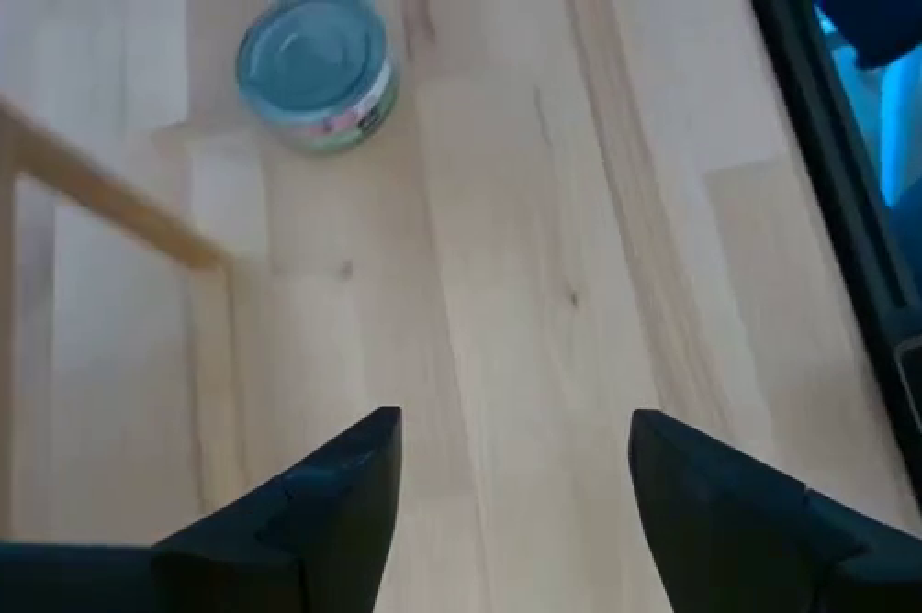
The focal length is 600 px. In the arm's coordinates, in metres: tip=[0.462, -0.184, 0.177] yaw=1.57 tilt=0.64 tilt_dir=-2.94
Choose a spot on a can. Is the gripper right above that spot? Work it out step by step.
Can: at (316, 70)
Spot straight below the gripper: (532, 478)
Offset right in the picture ≈ -0.103 m
Offset up in the picture ≈ 0.211 m
Picture right, in the arm's axes = (cos(yaw), sin(yaw)) = (cos(1.57), sin(1.57)) = (0.001, 1.000)
Picture up, in the arm's axes = (-sin(yaw), cos(yaw)) = (-1.000, 0.001)
Move = offset right × picture right + offset up × picture up = -0.103 × (0.001, 1.000) + 0.211 × (-1.000, 0.001) = (-0.211, -0.103) m
Target = tip + move = (0.462, -0.184) + (-0.211, -0.103) = (0.251, -0.287) m
Distance to move = √((-0.211)² + (-0.103)²) = 0.235 m
Lined up (within 0.02 m)? 0.235 ≥ 0.02, so no
